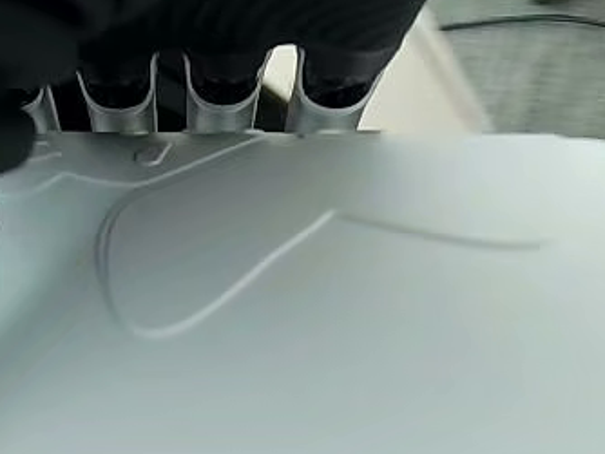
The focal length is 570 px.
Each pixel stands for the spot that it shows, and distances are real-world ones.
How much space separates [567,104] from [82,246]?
72.1 cm

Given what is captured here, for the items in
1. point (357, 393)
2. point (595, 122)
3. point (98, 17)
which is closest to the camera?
point (98, 17)

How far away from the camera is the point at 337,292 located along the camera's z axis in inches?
3.57

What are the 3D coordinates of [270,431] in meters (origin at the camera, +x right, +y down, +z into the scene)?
(-0.004, 0.030, 0.083)

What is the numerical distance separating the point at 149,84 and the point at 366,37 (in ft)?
0.15

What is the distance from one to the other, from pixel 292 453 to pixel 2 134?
0.06 metres

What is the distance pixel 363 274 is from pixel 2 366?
5.9cm

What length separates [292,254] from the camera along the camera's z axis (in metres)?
0.09

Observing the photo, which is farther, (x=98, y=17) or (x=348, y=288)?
(x=348, y=288)

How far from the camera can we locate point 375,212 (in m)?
0.10

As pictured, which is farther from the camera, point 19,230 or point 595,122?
point 595,122

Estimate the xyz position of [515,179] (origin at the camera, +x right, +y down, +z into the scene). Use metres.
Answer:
(0.032, -0.007, 0.103)

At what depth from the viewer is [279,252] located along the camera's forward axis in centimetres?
9.3

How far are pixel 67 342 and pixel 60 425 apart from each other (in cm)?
1.3

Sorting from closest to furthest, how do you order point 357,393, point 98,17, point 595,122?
1. point 98,17
2. point 357,393
3. point 595,122

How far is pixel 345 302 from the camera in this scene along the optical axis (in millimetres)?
90

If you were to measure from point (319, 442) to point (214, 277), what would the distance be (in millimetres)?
29

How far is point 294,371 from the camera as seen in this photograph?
8.6 centimetres

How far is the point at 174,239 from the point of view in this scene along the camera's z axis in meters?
0.09

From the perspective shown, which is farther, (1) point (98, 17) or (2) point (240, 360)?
(2) point (240, 360)

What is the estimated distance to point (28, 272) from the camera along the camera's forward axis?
0.09m

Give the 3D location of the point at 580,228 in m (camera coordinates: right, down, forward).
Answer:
(0.040, 0.001, 0.099)

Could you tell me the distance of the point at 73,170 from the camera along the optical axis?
10.0 centimetres
